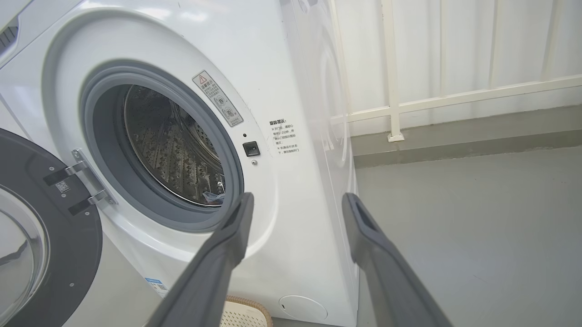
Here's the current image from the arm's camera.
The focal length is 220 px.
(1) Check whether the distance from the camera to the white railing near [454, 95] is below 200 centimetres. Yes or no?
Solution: Yes.
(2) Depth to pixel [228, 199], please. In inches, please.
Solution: Close to 15 inches.
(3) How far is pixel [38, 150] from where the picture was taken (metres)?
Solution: I'd say 0.39 metres.
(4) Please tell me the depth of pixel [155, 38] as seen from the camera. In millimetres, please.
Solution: About 279 millimetres.
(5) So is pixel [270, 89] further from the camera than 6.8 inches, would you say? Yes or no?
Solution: Yes.
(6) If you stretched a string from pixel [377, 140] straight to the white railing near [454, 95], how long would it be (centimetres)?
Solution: They're about 34 centimetres apart.
